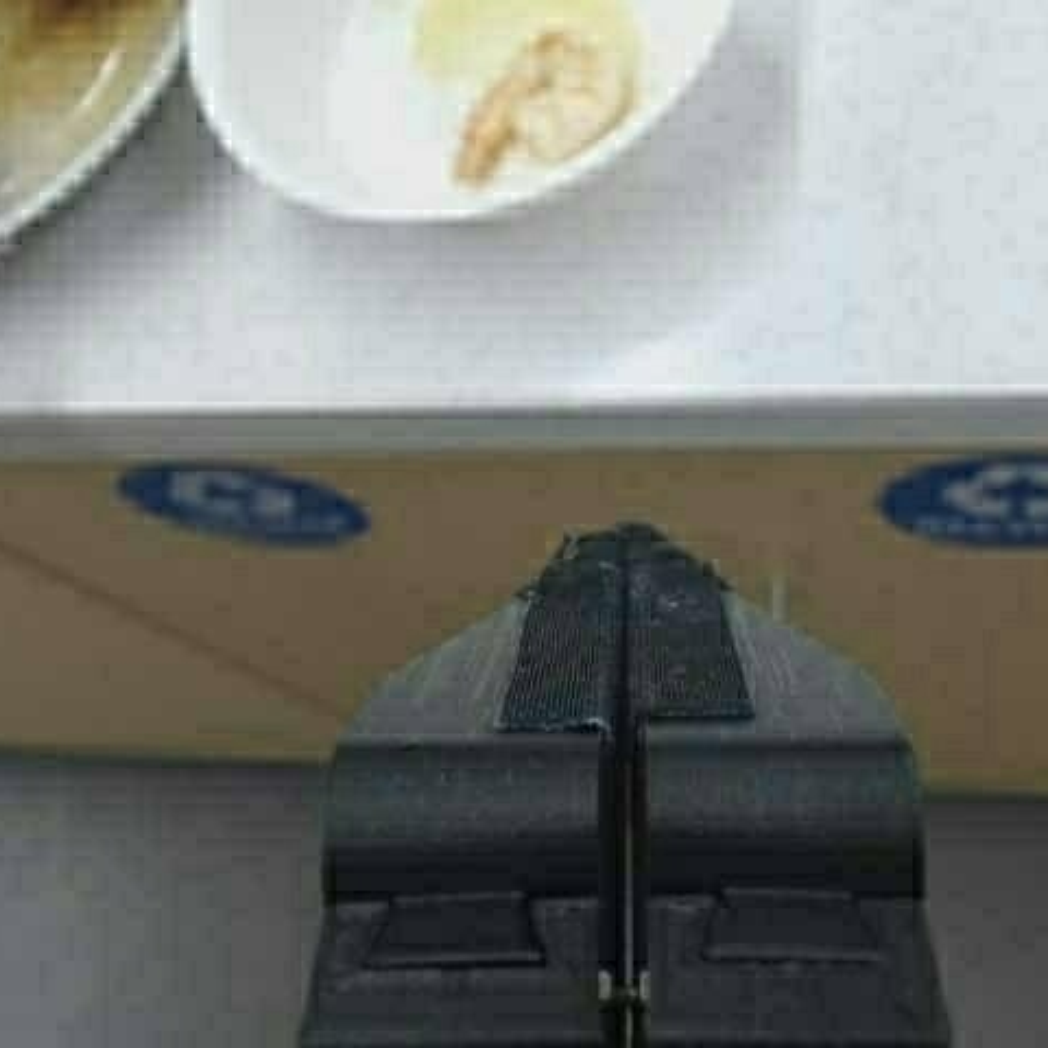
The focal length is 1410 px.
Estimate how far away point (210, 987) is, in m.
1.249
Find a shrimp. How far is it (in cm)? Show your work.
Location: (564, 92)
Edges: (472, 184), (608, 48)
Size in pixels = sqrt((608 - 472)^2 + (184 - 48)^2) = 192 px
True size: about 5.5 cm
Distance = focal length * true size / size in pixels = 1410 * 5.5 / 192 = 40.4 cm
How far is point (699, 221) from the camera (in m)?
0.387
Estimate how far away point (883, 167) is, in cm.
37.8
